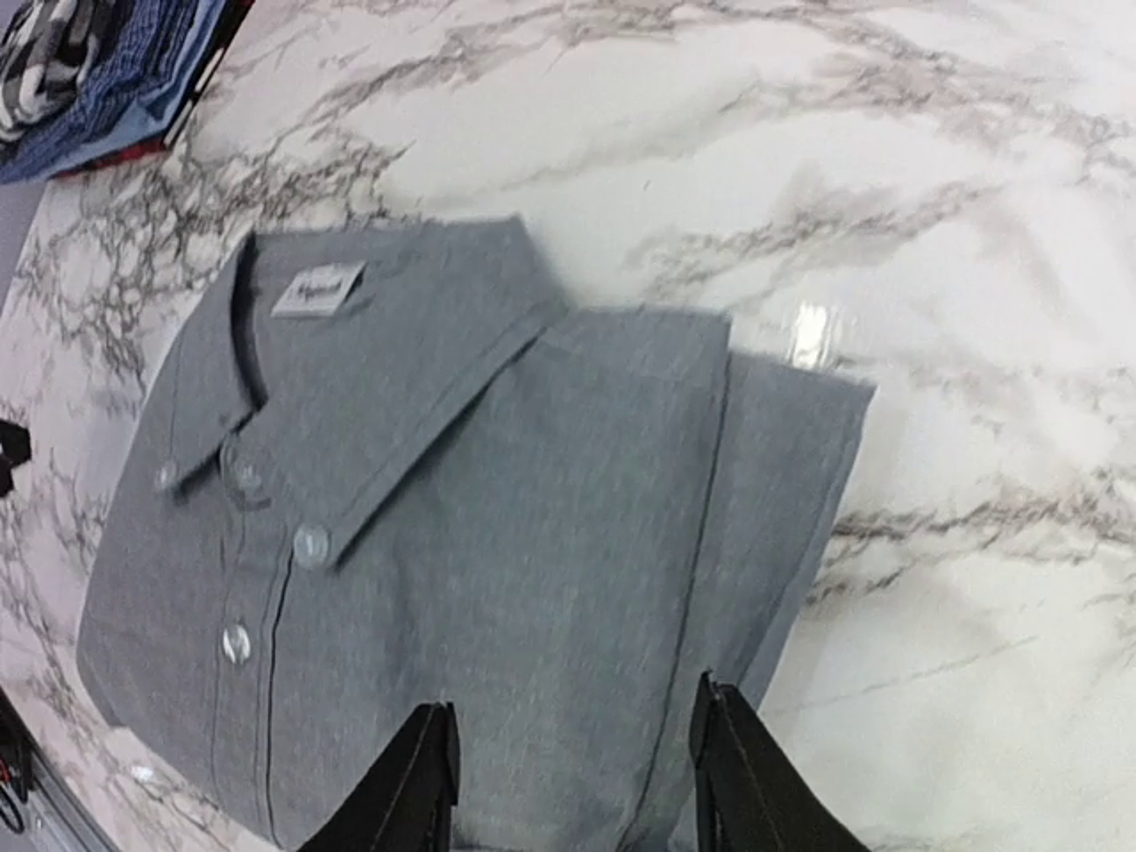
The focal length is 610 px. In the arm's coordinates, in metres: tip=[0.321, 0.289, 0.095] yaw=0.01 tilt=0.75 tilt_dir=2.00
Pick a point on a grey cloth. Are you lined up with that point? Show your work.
Grey cloth: at (499, 501)
Going straight down, the gripper lands at: (638, 669)
Gap right in the picture ≈ -0.035 m
Gap up in the picture ≈ 0.044 m
Picture right, in the arm's axes = (cos(yaw), sin(yaw)) = (cos(0.01), sin(0.01)) = (1.000, 0.010)
Picture up, in the arm's axes = (-sin(yaw), cos(yaw)) = (-0.010, 1.000)
Move = gap right × picture right + gap up × picture up = -0.035 × (1.000, 0.010) + 0.044 × (-0.010, 1.000) = (-0.035, 0.044) m
New position = tip + move = (0.321, 0.289) + (-0.035, 0.044) = (0.286, 0.333) m
Distance to move = √((-0.035)² + 0.044²) = 0.056 m
Lined up (within 0.02 m)? 0.056 ≥ 0.02, so no
